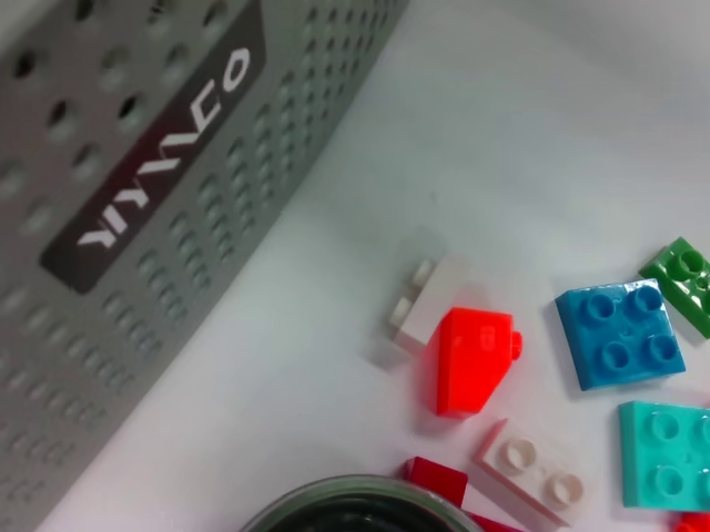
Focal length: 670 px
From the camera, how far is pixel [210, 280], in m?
0.179 metres
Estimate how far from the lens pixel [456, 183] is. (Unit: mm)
233 millimetres
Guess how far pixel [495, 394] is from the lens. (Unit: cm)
21.1 centimetres
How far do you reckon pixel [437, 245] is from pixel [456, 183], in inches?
1.0 inches
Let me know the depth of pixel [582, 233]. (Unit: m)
0.232 metres
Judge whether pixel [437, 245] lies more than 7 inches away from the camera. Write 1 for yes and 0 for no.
1
